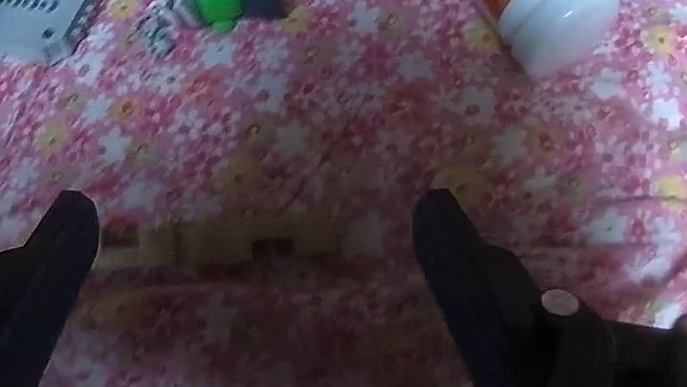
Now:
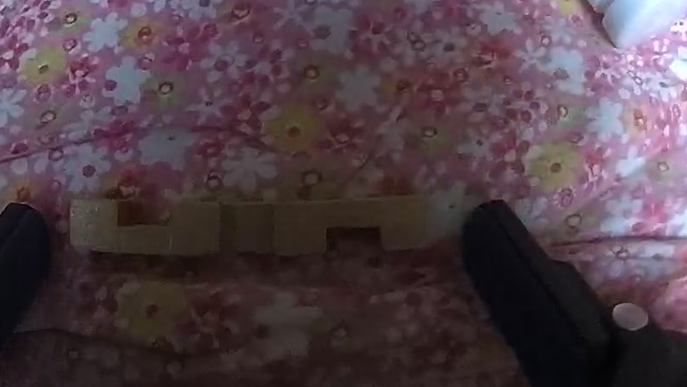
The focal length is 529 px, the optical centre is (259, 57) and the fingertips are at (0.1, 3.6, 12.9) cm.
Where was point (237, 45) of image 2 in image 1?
[196, 112]
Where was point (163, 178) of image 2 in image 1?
[140, 217]
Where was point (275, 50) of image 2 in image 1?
[226, 113]
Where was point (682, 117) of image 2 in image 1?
[597, 135]
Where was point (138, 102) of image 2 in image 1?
[122, 162]
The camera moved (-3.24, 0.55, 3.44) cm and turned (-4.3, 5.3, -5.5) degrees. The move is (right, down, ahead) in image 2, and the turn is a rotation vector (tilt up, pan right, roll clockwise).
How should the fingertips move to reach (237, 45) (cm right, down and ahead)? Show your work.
In image 1: (196, 112)
Lens distortion: small
With the camera's turn undone = (196, 112) rotated by (4.3, -5.3, 5.5) degrees = (143, 64)
Disparity in x = 143 - 237 = -94 px
Pixels from centre = 143 - 259 = -116 px
Depth = (focal length × move right - pixels from centre × move ahead) / disparity = (529 × (-3.24) - (-116) × 3.44) / (-94) = (-1713.96 - (-399.04)) / (-94) = -1314.92 / (-94) = 14.0 cm
Right of the camera = (x - centre x) × depth / focal length = (237 - 259) × 14.0 / 529 = -0.6 cm
Down from the camera = (y - centre y) × depth / focal length = (45 - 57) × 14.0 / 529 = -0.3 cm
Offset = (right, down, depth) - fingertips = (-0.6, -0.3, 14.0) - (0.1, 3.6, 12.9) = (-0.7, -3.9, 1.1) cm
Is that point where the fingertips would close? no
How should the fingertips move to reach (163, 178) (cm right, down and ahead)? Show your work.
In image 1: (140, 217)
Lens distortion: small
With the camera's turn undone = (140, 217) rotated by (4.3, -5.3, 5.5) degrees = (77, 164)
Disparity in x = 77 - 163 = -86 px
Pixels from centre = 77 - 259 = -182 px
Depth = (focal length × move right - pixels from centre × move ahead) / disparity = (529 × (-3.24) - (-182) × 3.44) / (-86) = (-1713.96 - (-626.08)) / (-86) = -1087.88 / (-86) = 12.6 cm
Right of the camera = (x - centre x) × depth / focal length = (163 - 259) × 12.6 / 529 = -2.3 cm
Down from the camera = (y - centre y) × depth / focal length = (178 - 57) × 12.6 / 529 = 2.9 cm
Offset = (right, down, depth) - fingertips = (-2.3, 2.9, 12.6) - (0.1, 3.6, 12.9) = (-2.4, -0.7, -0.3) cm
Is that point where the fingertips would close? maybe
